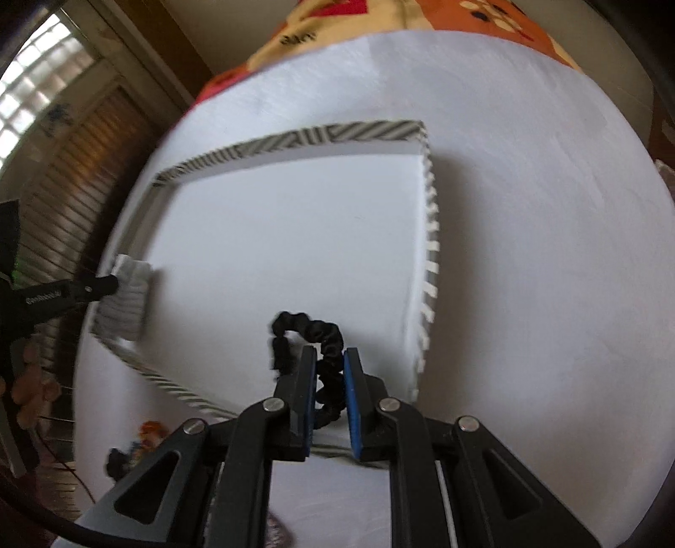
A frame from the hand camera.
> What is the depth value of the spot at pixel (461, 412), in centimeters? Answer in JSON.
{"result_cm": 11.9}
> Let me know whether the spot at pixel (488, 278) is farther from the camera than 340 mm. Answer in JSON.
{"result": false}
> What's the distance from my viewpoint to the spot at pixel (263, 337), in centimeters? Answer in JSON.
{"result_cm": 17.3}
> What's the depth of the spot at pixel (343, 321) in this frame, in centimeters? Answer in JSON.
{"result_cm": 16.0}
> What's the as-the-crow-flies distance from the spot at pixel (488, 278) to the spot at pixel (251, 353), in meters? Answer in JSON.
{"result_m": 0.166}
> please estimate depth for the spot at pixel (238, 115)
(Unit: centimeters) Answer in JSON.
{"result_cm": 26.3}
